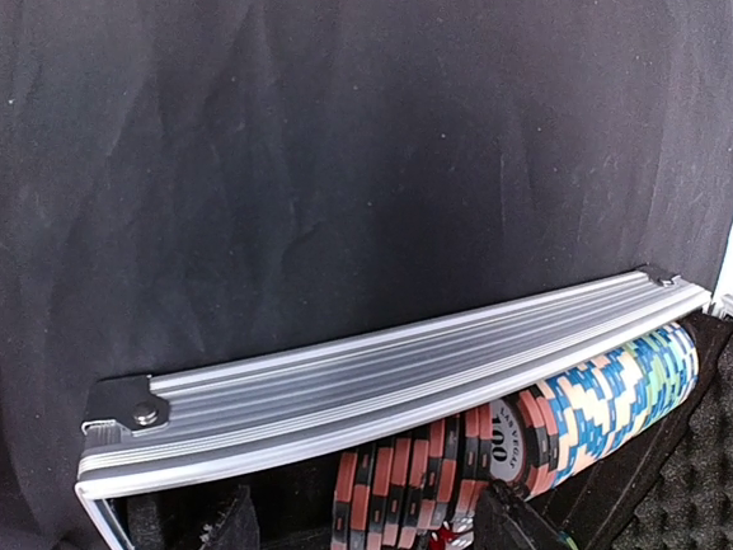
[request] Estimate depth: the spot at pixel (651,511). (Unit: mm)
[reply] 174 mm.
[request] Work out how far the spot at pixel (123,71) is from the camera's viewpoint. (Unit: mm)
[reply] 64 mm.
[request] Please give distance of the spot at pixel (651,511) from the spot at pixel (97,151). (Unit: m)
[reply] 0.273 m.
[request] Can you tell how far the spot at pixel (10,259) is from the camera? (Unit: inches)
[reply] 2.6 in.
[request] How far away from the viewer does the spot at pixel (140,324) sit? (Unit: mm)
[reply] 83 mm.
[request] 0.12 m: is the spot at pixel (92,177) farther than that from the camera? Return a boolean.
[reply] False
